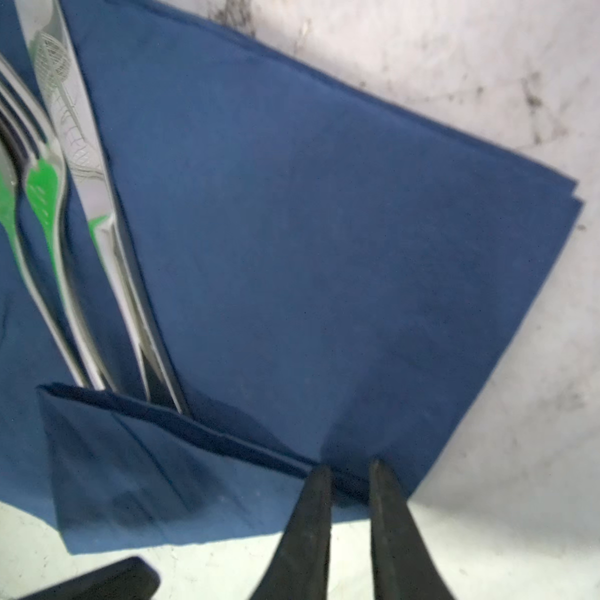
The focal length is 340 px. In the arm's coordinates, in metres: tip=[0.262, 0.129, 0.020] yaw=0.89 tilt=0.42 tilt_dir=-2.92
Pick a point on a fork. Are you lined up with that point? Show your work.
Fork: at (20, 119)
Going straight down, the gripper lands at: (345, 478)
Error right in the picture ~ -0.106 m
Error up in the picture ~ 0.097 m
Picture right, in the arm's axes = (cos(yaw), sin(yaw)) = (cos(0.89), sin(0.89)) = (0.629, 0.777)
Picture up, in the arm's axes = (-sin(yaw), cos(yaw)) = (-0.777, 0.629)
Move = error right * picture right + error up * picture up = -0.106 * (0.629, 0.777) + 0.097 * (-0.777, 0.629) = (-0.142, -0.021) m
Goal = tip + move = (0.262, 0.129) + (-0.142, -0.021) = (0.120, 0.108) m
Length of the move = sqrt((-0.142)**2 + (-0.021)**2) = 0.144 m
Lined up (within 0.02 m)? 0.144 >= 0.02, so no
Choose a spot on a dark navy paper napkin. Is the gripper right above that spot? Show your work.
Dark navy paper napkin: at (347, 240)
Going straight down, the gripper lands at: (345, 478)
Error right in the picture ~ 0.001 m
Error up in the picture ~ 0.064 m
Picture right, in the arm's axes = (cos(yaw), sin(yaw)) = (cos(0.89), sin(0.89)) = (0.629, 0.777)
Picture up, in the arm's axes = (-sin(yaw), cos(yaw)) = (-0.777, 0.629)
Move = error right * picture right + error up * picture up = 0.001 * (0.629, 0.777) + 0.064 * (-0.777, 0.629) = (-0.049, 0.041) m
Goal = tip + move = (0.262, 0.129) + (-0.049, 0.041) = (0.213, 0.170) m
Length of the move = sqrt((-0.049)**2 + 0.041**2) = 0.064 m
Lined up (within 0.02 m)? 0.064 >= 0.02, so no
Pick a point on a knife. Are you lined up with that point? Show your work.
Knife: at (60, 82)
Going straight down, the gripper lands at: (345, 478)
Error right in the picture ~ -0.086 m
Error up in the picture ~ 0.106 m
Picture right, in the arm's axes = (cos(yaw), sin(yaw)) = (cos(0.89), sin(0.89)) = (0.629, 0.777)
Picture up, in the arm's axes = (-sin(yaw), cos(yaw)) = (-0.777, 0.629)
Move = error right * picture right + error up * picture up = -0.086 * (0.629, 0.777) + 0.106 * (-0.777, 0.629) = (-0.136, 0.000) m
Goal = tip + move = (0.262, 0.129) + (-0.136, 0.000) = (0.126, 0.129) m
Length of the move = sqrt((-0.136)**2 + 0.000**2) = 0.136 m
Lined up (within 0.02 m)? 0.136 >= 0.02, so no
